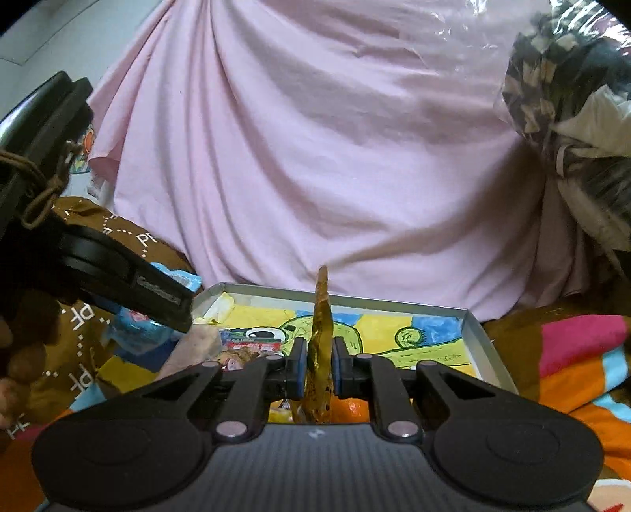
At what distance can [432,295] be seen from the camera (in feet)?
1.201

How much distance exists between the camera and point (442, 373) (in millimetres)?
81

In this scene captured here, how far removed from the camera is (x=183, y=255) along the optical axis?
40.2cm

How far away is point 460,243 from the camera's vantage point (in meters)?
0.372

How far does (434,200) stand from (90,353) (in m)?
0.457

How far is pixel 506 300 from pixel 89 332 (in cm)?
51.0

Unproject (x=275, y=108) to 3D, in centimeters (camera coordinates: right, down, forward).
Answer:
(-6.8, -26.6, 41.2)

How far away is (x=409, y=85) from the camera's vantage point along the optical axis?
383 millimetres

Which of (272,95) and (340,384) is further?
(272,95)

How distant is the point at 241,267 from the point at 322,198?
15.0cm

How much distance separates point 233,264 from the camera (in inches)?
16.24

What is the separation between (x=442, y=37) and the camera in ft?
1.048

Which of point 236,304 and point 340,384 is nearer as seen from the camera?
point 340,384

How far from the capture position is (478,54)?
310mm

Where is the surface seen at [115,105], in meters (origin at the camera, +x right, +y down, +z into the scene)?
(-0.447, -0.371, 0.448)

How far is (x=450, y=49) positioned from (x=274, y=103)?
0.304m

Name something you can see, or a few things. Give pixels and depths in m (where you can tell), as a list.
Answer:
- box (471,321): 0.321 m
- thin gold foil packet (320,347): 0.123 m
- bright striped blanket (579,355)

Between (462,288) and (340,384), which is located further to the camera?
(462,288)
